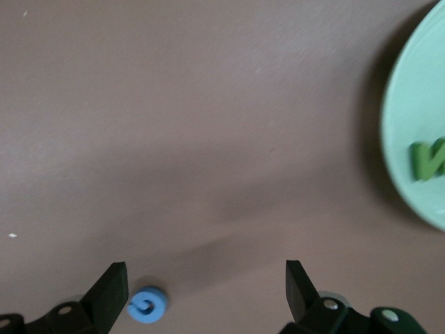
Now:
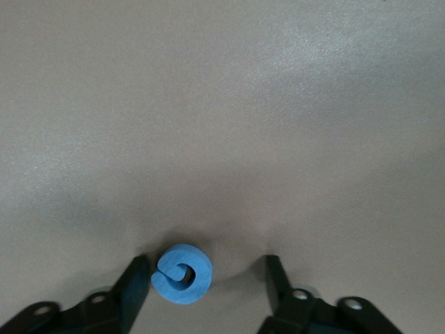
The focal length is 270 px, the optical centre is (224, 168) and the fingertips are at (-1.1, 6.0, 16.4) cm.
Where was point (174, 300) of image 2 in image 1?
[141, 321]
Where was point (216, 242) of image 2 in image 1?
[178, 283]
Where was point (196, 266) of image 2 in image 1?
[155, 302]
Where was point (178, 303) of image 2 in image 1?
[143, 322]
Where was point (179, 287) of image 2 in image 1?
[144, 313]
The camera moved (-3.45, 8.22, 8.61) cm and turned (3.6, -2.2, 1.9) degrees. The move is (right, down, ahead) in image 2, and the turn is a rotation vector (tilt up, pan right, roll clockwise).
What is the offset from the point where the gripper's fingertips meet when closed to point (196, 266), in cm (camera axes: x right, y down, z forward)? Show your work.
Same point in image 1: (155, 302)
Lens distortion: small
With the camera's turn undone = (155, 302) rotated by (-3.6, 2.2, -1.9) degrees = (169, 325)
Parallax in y = 325 - 266 = 59 px
Pixels from centre = 325 - 168 = 157 px
Depth = (focal length × move down - pixels from centre × move ahead) / parallax = (270 × 8.22 - 157 × 8.61) / 59 = (2219.4 - 1351.77) / 59 = 867.63 / 59 = 14.7 cm
Right of the camera = (x - centre x) × depth / focal length = (196 - 224) × 14.7 / 270 = -1.5 cm
Down from the camera = (y - centre y) × depth / focal length = (266 - 168) × 14.7 / 270 = 5.3 cm
From the fingertips = (right, down, depth) - fingertips = (-1.5, 5.3, 14.7) - (-1.1, 6.0, 16.4) = (-0.4, -0.7, -1.7) cm
Between the fingers? yes
